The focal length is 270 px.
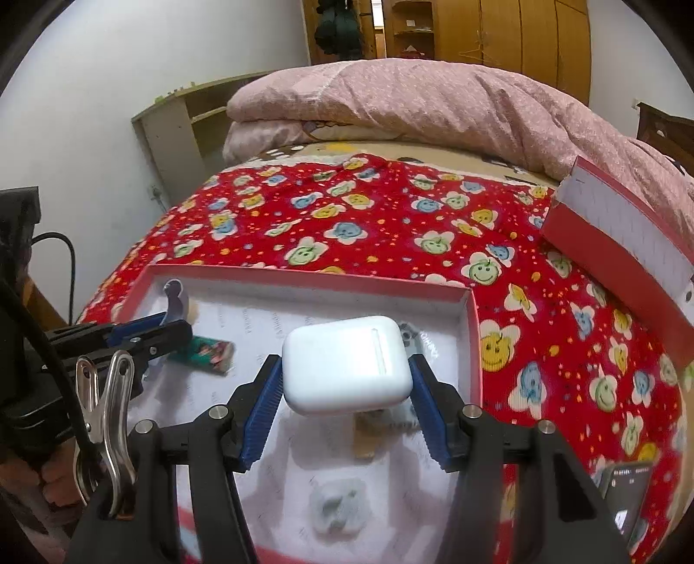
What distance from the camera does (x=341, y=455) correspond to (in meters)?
0.132

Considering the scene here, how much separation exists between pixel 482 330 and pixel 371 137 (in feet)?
1.693

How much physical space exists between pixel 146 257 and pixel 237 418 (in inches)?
13.06

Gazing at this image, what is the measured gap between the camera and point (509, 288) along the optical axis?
0.600 ft

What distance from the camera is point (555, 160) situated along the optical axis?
362 mm

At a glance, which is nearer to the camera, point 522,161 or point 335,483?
point 335,483

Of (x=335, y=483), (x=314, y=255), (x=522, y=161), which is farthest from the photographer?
(x=522, y=161)

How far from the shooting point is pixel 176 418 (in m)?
0.149

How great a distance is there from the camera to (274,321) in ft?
0.627

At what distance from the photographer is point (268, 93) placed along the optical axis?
0.516m

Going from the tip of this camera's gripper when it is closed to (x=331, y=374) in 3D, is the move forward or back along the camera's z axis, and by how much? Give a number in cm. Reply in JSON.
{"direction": "back", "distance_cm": 3.1}

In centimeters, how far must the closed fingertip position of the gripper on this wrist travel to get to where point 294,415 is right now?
5.5

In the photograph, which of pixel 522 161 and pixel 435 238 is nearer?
pixel 435 238

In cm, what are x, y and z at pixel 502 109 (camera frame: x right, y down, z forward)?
(32.8, -38.7, 39.8)

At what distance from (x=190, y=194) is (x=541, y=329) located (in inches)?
59.43

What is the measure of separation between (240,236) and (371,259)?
155 millimetres

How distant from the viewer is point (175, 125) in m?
0.859

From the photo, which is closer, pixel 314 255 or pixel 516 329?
pixel 516 329

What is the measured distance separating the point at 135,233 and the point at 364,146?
4.209 ft

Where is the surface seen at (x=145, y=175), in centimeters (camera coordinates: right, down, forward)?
(-107.0, -62.0, 101.7)

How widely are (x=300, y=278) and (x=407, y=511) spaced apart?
0.162 metres

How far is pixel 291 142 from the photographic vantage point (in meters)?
0.573

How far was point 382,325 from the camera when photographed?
11.3 centimetres

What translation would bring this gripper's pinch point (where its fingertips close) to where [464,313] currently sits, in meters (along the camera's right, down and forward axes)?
(0.072, -0.023, 0.028)

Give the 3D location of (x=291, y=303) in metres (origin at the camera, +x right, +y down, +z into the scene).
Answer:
(-0.041, 0.009, 0.195)

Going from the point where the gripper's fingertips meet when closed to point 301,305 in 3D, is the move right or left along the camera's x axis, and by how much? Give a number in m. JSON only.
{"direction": "left", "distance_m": 0.035}

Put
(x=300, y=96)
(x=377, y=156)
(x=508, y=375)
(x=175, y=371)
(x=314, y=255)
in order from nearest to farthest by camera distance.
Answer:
(x=508, y=375), (x=175, y=371), (x=314, y=255), (x=377, y=156), (x=300, y=96)
